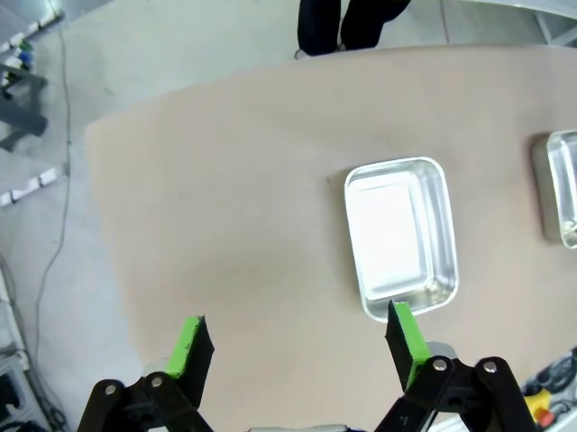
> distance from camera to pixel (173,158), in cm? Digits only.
41.1
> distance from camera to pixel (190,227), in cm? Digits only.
41.3
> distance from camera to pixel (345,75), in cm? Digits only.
41.9
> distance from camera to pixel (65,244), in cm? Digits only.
125.6
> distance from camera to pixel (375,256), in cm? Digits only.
42.2
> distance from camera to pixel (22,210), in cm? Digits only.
124.6
